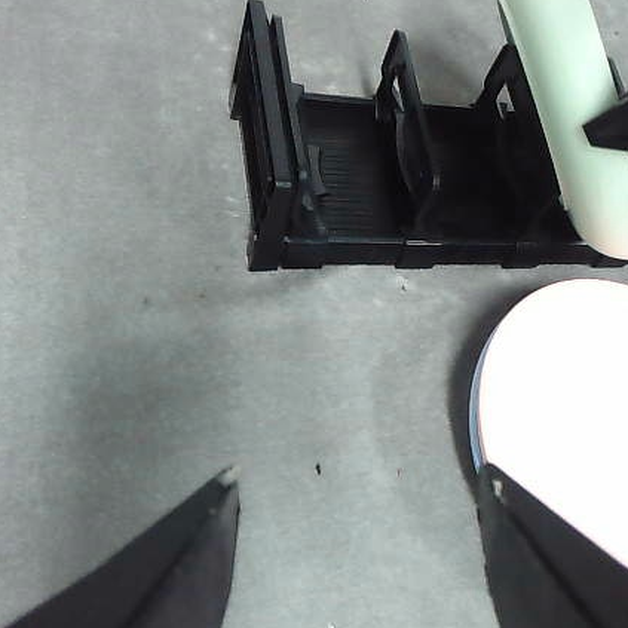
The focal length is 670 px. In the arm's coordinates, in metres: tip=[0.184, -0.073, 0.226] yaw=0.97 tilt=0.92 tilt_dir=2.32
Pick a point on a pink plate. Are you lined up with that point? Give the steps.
Pink plate: at (613, 407)
Going straight down, the gripper lands at: (231, 625)
Gap right in the picture ≈ 0.214 m
Gap up in the picture ≈ 0.125 m
Picture right, in the arm's axes = (cos(yaw), sin(yaw)) = (cos(0.97), sin(0.97)) = (0.565, 0.825)
Picture up, in the arm's axes = (-sin(yaw), cos(yaw)) = (-0.825, 0.565)
Move = gap right × picture right + gap up × picture up = 0.214 × (0.565, 0.825) + 0.125 × (-0.825, 0.565) = (0.018, 0.247) m
Target = tip + move = (0.184, -0.073) + (0.018, 0.247) = (0.202, 0.174) m
Distance to move = √(0.018² + 0.247²) = 0.248 m
Lined up (within 0.02 m)? 0.248 ≥ 0.02, so no
